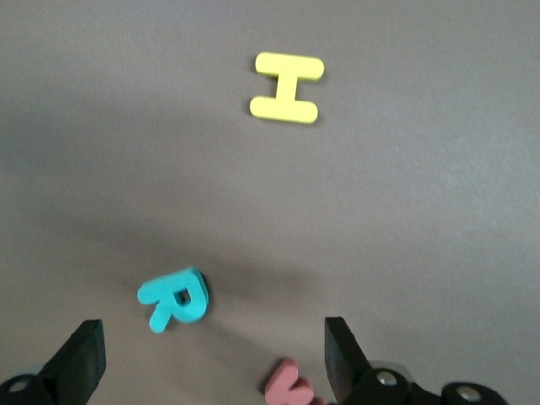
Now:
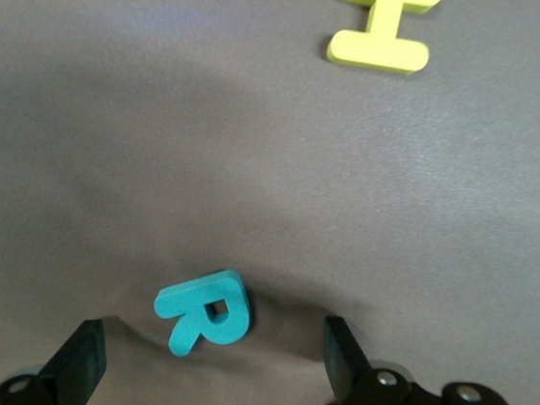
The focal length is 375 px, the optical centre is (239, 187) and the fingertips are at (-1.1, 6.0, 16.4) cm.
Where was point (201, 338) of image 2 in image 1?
[172, 319]
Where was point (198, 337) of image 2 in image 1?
[170, 318]
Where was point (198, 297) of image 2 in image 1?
[169, 287]
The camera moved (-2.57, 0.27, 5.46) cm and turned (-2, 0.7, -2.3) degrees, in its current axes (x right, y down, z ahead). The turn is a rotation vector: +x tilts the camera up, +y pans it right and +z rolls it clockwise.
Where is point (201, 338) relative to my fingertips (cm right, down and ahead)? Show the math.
Match in image 1: (172, 319)
Lens distortion: small
With the camera's turn undone = (172, 319) rotated by (2, -0.7, 2.3) degrees = (163, 302)
Parallax in x = 163 - 201 = -38 px
Pixels from centre = 163 - 239 = -76 px
Depth = (focal length * move right - pixels from centre * move ahead) / parallax = (375 * (-2.57) - (-76) * 5.46) / (-38) = (-963.75 - (-414.96)) / (-38) = -548.79 / (-38) = 14.4 cm
Right of the camera = (x - centre x) * depth / focal length = (201 - 239) * 14.4 / 375 = -1.5 cm
Down from the camera = (y - centre y) * depth / focal length = (338 - 187) * 14.4 / 375 = 5.8 cm
From the fingertips = (right, down, depth) - fingertips = (-1.5, 5.8, 14.4) - (-1.1, 6.0, 16.4) = (-0.4, -0.2, -2.0) cm
Between the fingers? yes
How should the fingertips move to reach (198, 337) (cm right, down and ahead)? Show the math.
Match in image 1: (170, 318)
Lens distortion: small
With the camera's turn undone = (170, 318) rotated by (2, -0.7, 2.3) degrees = (161, 301)
Parallax in x = 161 - 198 = -37 px
Pixels from centre = 161 - 239 = -78 px
Depth = (focal length * move right - pixels from centre * move ahead) / parallax = (375 * (-2.57) - (-78) * 5.46) / (-37) = (-963.75 - (-425.88)) / (-37) = -537.87 / (-37) = 14.5 cm
Right of the camera = (x - centre x) * depth / focal length = (198 - 239) * 14.5 / 375 = -1.6 cm
Down from the camera = (y - centre y) * depth / focal length = (337 - 187) * 14.5 / 375 = 5.8 cm
From the fingertips = (right, down, depth) - fingertips = (-1.6, 5.8, 14.5) - (-1.1, 6.0, 16.4) = (-0.5, -0.2, -1.9) cm
Between the fingers? yes
